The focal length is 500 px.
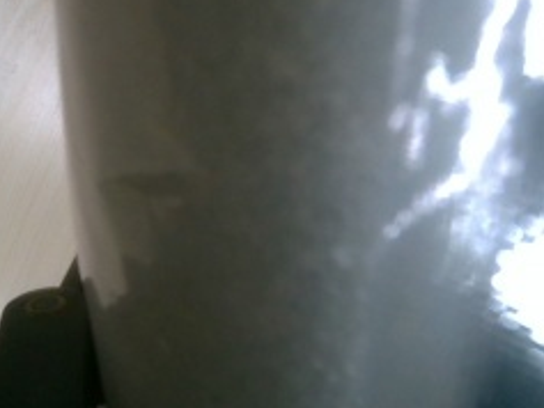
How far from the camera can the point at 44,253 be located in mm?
439

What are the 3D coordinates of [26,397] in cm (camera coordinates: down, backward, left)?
(2.3, -5.6, 2.9)

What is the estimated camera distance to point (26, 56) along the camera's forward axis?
10.81 inches

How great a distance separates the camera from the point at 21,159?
0.32 metres

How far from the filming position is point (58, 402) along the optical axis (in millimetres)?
56

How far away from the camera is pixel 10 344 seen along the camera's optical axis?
64 mm

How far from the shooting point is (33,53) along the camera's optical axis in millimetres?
281

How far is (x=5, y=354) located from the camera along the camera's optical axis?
0.204 ft

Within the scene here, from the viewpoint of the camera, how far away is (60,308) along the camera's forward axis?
0.244 ft

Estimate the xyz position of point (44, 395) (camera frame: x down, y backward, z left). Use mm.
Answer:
(23, -57, 27)

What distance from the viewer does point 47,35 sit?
0.29 meters
